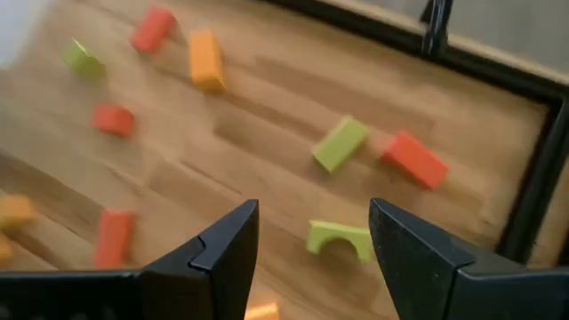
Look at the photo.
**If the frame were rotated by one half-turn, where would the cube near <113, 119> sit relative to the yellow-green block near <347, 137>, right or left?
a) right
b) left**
a)

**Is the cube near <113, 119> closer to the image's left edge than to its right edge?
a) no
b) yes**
b)

